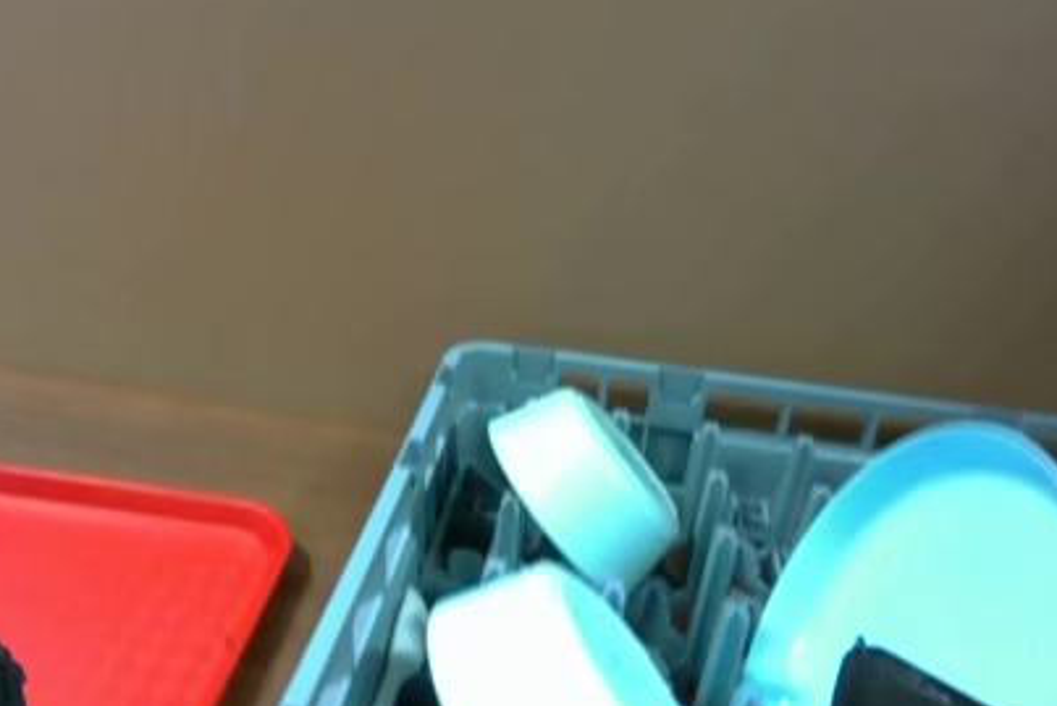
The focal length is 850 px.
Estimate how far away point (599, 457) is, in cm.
41.2
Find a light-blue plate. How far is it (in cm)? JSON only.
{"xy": [956, 562], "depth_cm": 31.6}
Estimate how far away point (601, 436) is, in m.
0.419
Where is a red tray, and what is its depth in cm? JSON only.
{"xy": [100, 573], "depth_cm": 49.9}
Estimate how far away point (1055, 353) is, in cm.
53.3
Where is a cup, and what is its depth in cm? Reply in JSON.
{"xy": [588, 489], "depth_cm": 40.9}
